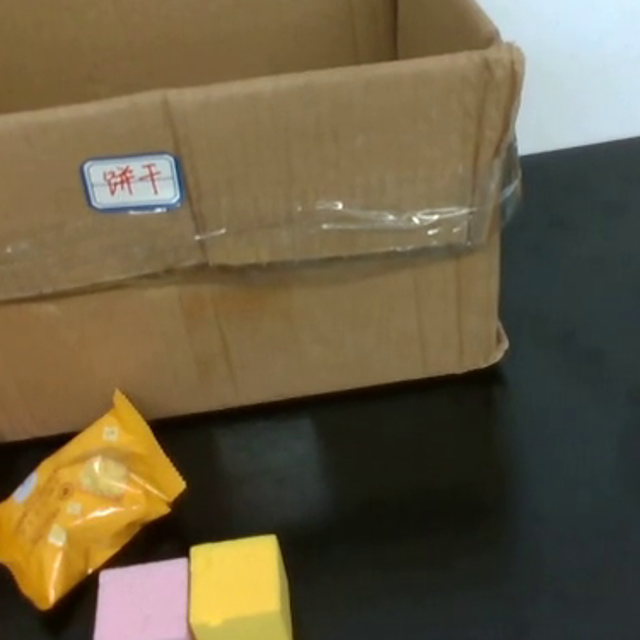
What does the orange cracker packet measure across, in meters?
0.053

From this vantage point, how far off is the orange cracker packet, in meters?
0.463

